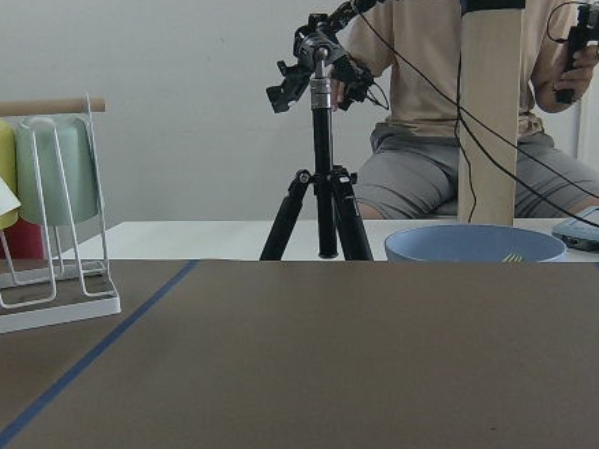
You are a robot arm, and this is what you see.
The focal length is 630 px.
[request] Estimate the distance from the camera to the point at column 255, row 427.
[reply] Roughly 0.34 m
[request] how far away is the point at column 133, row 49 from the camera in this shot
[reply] Roughly 2.52 m
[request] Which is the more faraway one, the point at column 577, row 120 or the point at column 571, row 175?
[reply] The point at column 577, row 120
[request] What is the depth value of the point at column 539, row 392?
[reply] Roughly 0.37 m
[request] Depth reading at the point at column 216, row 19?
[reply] Roughly 2.47 m
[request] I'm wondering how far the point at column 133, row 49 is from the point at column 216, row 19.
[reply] Roughly 0.36 m
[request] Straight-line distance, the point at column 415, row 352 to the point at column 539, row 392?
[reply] Roughly 0.08 m
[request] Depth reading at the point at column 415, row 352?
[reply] Roughly 0.43 m
